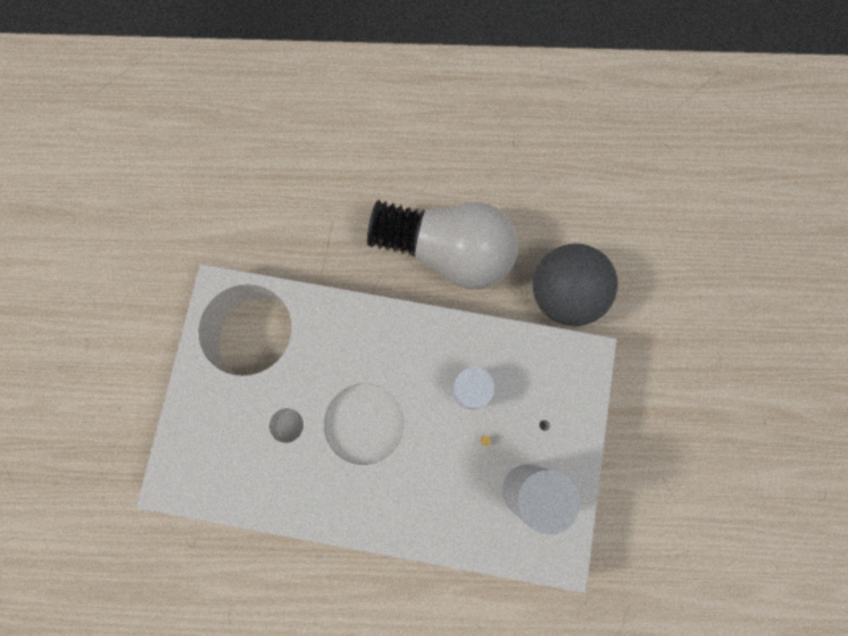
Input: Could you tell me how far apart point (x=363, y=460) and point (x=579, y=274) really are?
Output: 137 mm.
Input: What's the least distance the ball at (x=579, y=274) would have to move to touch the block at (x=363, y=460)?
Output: 4 mm.
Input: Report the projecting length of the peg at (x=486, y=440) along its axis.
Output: 6 mm.
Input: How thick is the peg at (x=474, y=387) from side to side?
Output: 18 mm.
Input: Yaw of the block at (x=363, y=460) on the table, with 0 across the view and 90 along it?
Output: 10°.
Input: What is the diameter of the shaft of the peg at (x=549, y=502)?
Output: 24 mm.
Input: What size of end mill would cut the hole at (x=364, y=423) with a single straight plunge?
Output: 38 mm.
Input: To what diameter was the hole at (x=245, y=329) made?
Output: 45 mm.
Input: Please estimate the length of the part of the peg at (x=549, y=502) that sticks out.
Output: 45 mm.
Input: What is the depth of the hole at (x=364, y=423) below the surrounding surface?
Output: 5 mm.
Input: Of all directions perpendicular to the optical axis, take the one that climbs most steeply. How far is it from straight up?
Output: 79°.
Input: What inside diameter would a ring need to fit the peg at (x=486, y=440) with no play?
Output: 5 mm.
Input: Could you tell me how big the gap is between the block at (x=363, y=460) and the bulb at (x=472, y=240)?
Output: 14 mm.
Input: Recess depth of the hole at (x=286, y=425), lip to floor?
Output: 16 mm.
